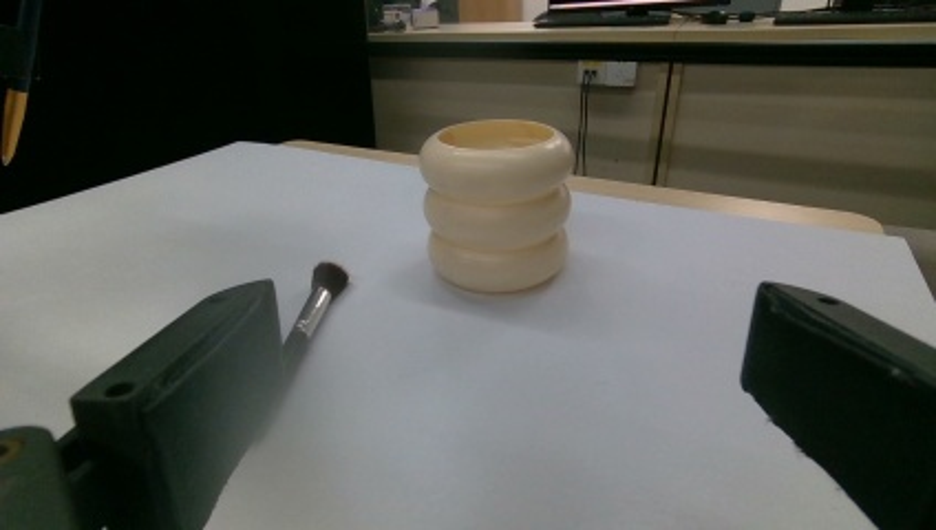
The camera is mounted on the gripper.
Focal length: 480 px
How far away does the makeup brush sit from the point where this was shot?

Approx. 33.3 centimeters.

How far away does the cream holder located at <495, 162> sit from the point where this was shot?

Approx. 28.3 centimeters.

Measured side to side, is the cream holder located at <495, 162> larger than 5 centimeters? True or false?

True.

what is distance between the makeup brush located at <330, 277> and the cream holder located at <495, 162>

Approx. 14.1 centimeters.

